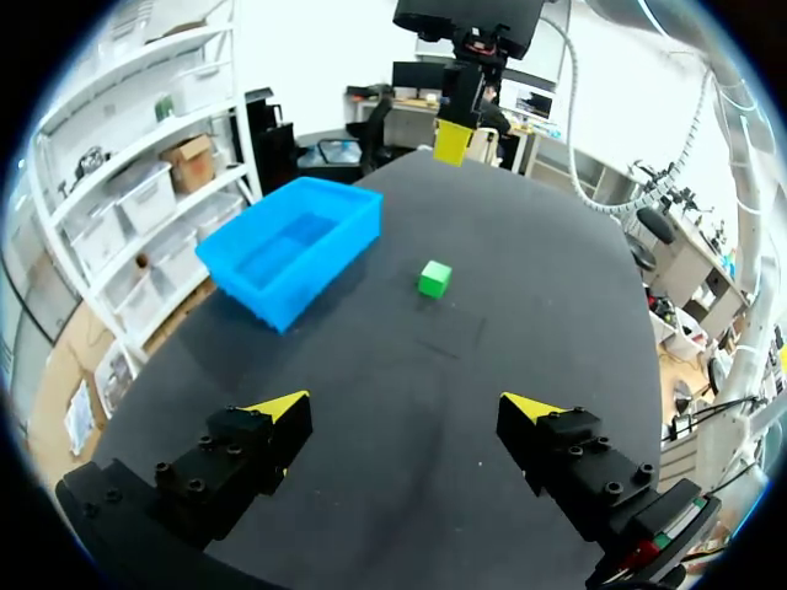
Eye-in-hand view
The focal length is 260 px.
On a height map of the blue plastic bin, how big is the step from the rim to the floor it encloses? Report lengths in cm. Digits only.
6.8
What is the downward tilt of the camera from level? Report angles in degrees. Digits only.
48
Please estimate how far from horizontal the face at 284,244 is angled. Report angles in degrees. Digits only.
3
